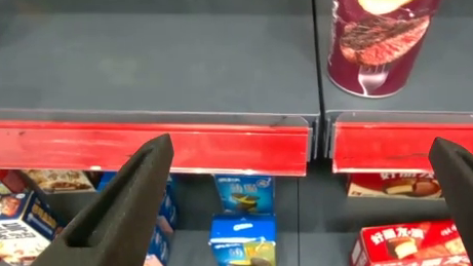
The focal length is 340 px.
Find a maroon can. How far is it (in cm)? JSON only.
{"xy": [385, 1], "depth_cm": 20.3}
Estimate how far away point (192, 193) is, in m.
0.664
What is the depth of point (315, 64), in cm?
28.1
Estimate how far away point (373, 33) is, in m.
0.221
